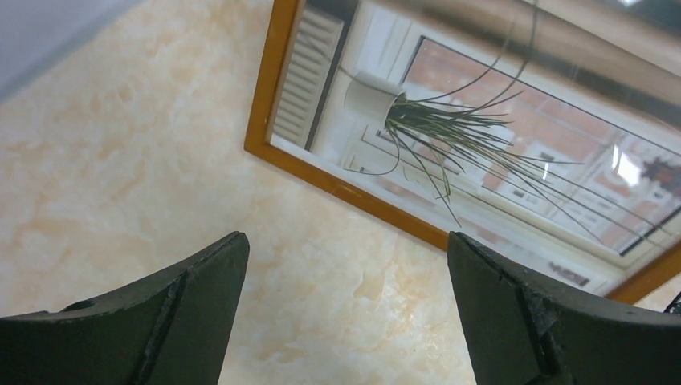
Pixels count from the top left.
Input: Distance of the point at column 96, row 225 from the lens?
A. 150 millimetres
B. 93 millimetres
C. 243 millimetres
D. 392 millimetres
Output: D
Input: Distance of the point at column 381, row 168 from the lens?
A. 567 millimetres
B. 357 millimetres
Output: B
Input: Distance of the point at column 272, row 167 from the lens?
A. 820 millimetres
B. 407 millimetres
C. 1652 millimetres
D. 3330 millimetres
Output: B
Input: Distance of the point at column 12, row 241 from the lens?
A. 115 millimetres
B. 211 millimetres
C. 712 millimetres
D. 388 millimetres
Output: D
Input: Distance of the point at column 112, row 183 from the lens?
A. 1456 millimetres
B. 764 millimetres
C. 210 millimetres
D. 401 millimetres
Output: D
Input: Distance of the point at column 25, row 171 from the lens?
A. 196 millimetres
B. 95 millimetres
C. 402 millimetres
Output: C
